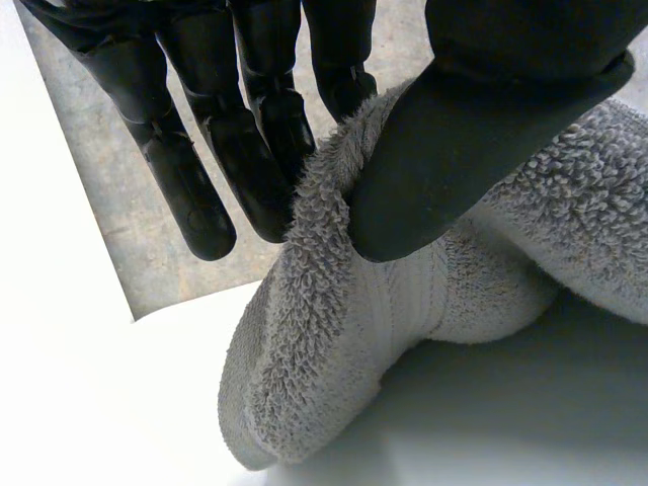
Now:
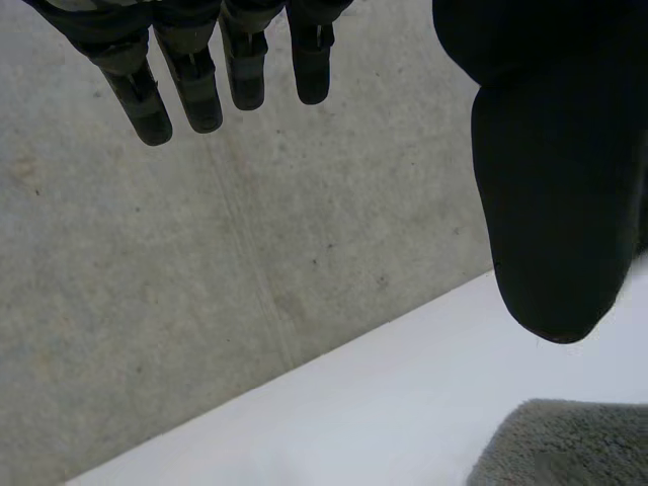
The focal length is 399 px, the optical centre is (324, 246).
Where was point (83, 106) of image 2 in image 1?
out of view
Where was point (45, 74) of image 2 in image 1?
out of view
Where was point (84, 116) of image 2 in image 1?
out of view
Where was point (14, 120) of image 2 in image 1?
out of view
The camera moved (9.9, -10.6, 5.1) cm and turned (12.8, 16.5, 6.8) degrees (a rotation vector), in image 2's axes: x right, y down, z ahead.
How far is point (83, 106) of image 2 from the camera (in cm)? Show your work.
Same point in image 1: out of view, so can't triangulate
Depth by eye ≈ 55.3 cm
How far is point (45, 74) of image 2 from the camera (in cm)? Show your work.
Same point in image 1: out of view, so can't triangulate
Depth by eye ≈ 53.7 cm
